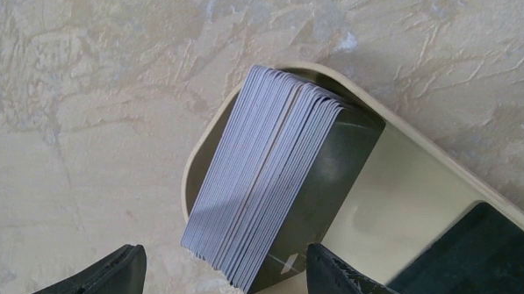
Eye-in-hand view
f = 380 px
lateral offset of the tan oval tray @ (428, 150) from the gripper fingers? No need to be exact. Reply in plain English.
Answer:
The side offset from the fingertips to the tan oval tray @ (428, 150) works out to 85mm to the right.
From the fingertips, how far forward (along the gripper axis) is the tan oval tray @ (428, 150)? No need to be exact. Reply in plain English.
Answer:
Counting only the direction the gripper points, the tan oval tray @ (428, 150) is ahead of the jaw tips by 36mm.
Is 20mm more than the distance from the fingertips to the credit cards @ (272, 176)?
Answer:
No.
